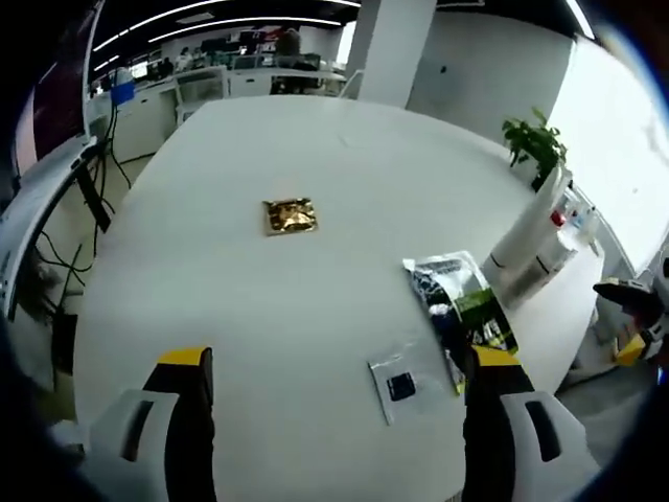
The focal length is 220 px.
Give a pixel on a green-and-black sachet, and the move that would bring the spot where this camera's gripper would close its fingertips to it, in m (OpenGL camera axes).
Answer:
(460,305), offset (0.139, -0.012, -0.093)

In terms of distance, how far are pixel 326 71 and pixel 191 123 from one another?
2577 millimetres

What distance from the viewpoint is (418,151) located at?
20.40 inches

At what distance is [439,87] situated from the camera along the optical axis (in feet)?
7.616

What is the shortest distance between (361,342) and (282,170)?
0.933ft

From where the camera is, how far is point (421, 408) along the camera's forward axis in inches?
5.69

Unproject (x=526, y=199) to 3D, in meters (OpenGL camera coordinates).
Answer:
(0.642, 0.175, -0.541)

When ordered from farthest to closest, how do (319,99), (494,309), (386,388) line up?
(319,99) > (494,309) > (386,388)

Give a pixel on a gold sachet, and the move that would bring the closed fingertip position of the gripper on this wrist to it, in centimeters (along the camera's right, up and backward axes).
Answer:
(290, 215), offset (-5.8, 9.3, -14.4)

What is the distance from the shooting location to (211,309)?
0.174 metres

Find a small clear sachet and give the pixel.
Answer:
(400, 384)

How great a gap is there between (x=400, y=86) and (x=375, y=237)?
2968 mm

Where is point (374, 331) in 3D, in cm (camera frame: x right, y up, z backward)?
(3.2, -7.3, -19.0)

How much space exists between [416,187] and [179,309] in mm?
400

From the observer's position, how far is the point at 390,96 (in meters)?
2.312

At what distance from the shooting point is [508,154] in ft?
3.464

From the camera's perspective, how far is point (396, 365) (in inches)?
6.71

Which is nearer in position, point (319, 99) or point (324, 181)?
point (324, 181)

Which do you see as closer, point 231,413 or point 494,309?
point 231,413

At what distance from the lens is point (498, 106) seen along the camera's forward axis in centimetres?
167.6
